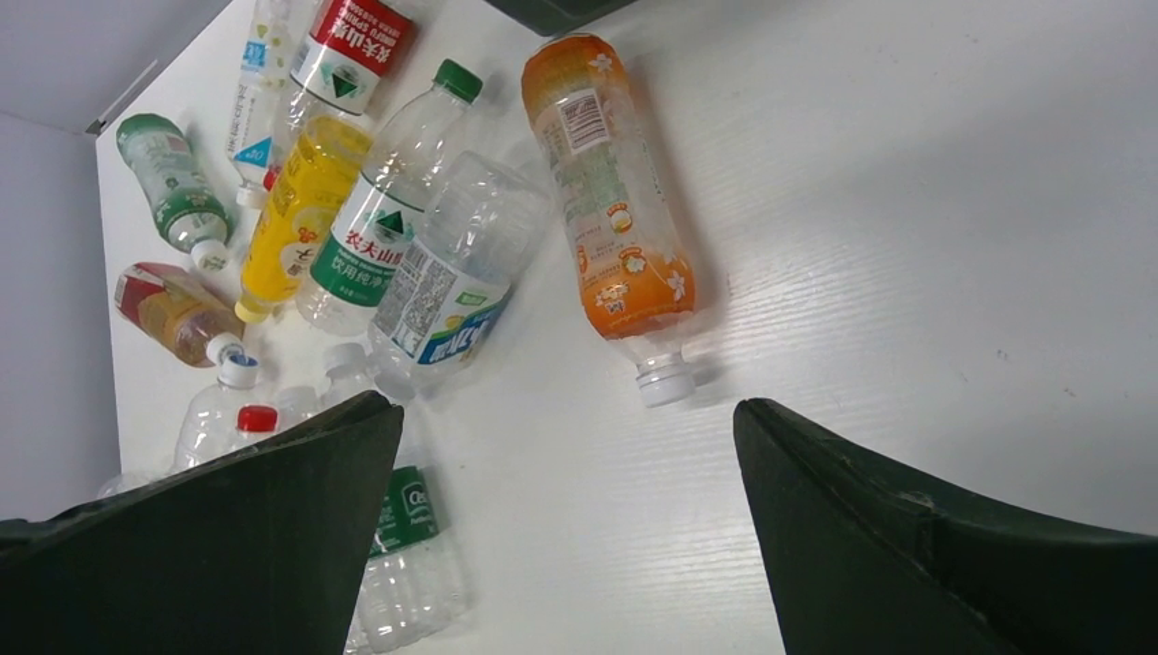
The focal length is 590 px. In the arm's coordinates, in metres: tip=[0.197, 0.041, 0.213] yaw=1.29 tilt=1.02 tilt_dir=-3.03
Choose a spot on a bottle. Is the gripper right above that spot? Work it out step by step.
Bottle: pixel (637, 279)
Going straight down, the gripper lands at: (769, 368)
Offset right in the picture ~ -0.053 m
Offset up in the picture ~ 0.047 m
Picture right, in the arm's axes = (cos(yaw), sin(yaw)) = (cos(1.29), sin(1.29)) = (0.277, 0.961)
Picture up, in the arm's axes = (-sin(yaw), cos(yaw)) = (-0.961, 0.277)
Move = offset right * picture right + offset up * picture up = -0.053 * (0.277, 0.961) + 0.047 * (-0.961, 0.277) = (-0.060, -0.038) m
Goal = tip + move = (0.197, 0.041) + (-0.060, -0.038) = (0.137, 0.003) m
Distance to move = sqrt((-0.060)**2 + (-0.038)**2) = 0.071 m
Lined up (within 0.02 m)? 0.071 >= 0.02, so no
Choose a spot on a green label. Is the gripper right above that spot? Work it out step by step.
Green label: pixel (407, 526)
Going straight down, the gripper lands at: (769, 368)
Offset right in the picture ~ -0.247 m
Offset up in the picture ~ -0.119 m
Picture right, in the arm's axes = (cos(yaw), sin(yaw)) = (cos(1.29), sin(1.29)) = (0.277, 0.961)
Picture up, in the arm's axes = (-sin(yaw), cos(yaw)) = (-0.961, 0.277)
Move = offset right * picture right + offset up * picture up = -0.247 * (0.277, 0.961) + (-0.119) * (-0.961, 0.277) = (0.046, -0.270) m
Goal = tip + move = (0.197, 0.041) + (0.046, -0.270) = (0.243, -0.229) m
Distance to move = sqrt(0.046**2 + (-0.270)**2) = 0.274 m
Lined up (within 0.02 m)? 0.274 >= 0.02, so no
